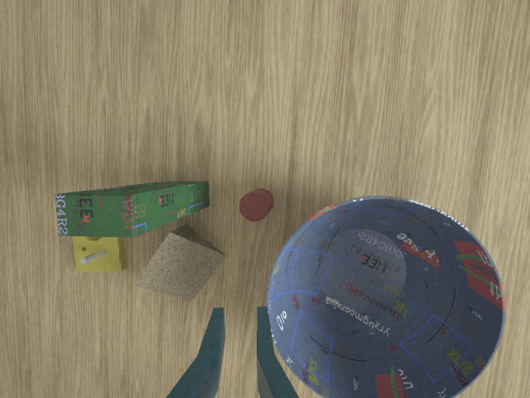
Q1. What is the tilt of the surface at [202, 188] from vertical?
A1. ~0°

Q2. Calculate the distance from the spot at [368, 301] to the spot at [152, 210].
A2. ~21.5 centimeters

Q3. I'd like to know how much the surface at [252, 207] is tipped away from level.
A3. ~0°

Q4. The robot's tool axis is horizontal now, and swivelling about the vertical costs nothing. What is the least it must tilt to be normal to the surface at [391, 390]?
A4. ~8°

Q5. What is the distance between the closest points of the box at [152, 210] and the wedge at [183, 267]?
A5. ~1.9 centimeters

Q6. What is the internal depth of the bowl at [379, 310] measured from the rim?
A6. ~7.9 centimeters

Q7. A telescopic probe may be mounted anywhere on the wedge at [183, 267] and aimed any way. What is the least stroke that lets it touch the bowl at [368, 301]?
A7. ~7.2 centimeters

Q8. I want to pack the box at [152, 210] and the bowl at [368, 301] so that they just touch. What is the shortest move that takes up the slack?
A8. ~8.0 centimeters

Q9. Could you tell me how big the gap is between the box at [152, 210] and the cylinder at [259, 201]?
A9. ~4.0 centimeters

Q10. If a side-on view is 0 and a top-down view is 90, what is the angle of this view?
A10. ~79°

